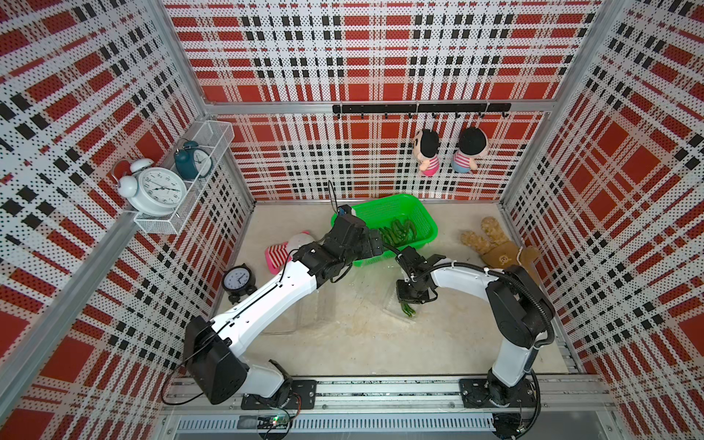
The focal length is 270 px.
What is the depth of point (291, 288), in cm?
48.5
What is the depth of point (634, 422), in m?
0.682
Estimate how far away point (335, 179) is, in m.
1.212
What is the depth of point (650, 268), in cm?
63.6
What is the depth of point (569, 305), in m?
0.898
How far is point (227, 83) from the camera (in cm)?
86.5
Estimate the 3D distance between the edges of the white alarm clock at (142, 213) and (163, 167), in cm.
12.6
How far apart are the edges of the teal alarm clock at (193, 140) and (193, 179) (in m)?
0.113
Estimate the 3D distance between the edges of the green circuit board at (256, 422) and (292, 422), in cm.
11.7
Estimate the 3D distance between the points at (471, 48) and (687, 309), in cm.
82.5
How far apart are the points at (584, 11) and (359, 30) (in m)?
0.617
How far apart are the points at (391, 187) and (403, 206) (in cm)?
20.4
